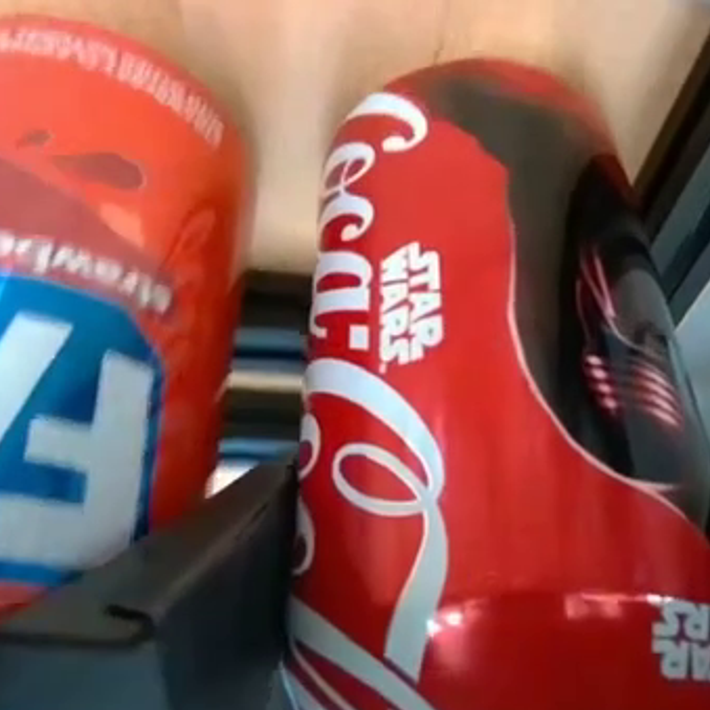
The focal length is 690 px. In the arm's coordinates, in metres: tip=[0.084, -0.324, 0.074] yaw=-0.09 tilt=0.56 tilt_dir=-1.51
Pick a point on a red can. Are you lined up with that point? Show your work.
Red can: pixel (493, 419)
Going straight down, the gripper lands at: (455, 186)
Error right in the image: about -0.005 m (measured in the arm's xy plane; from this camera angle, the point appears right of the landing spot)
Error up in the image: about 0.030 m (measured in the arm's xy plane; from this camera angle, the point appears below the landing spot)
Image right, in the arm's axes = (cos(yaw), sin(yaw)) = (cos(-0.09), sin(-0.09)) = (0.996, -0.090)
Image up, in the arm's axes = (-sin(yaw), cos(yaw)) = (0.090, 0.996)
Move = error right * image right + error up * image up = -0.005 * (0.996, -0.090) + 0.030 * (0.090, 0.996) = (-0.002, 0.030) m
Goal = tip + move = (0.084, -0.324) + (-0.002, 0.030) = (0.082, -0.294) m
Distance to move = sqrt((-0.002)^2 + 0.030^2) = 0.030 m
Lined up (within 0.02 m)? 0.030 >= 0.02, so no
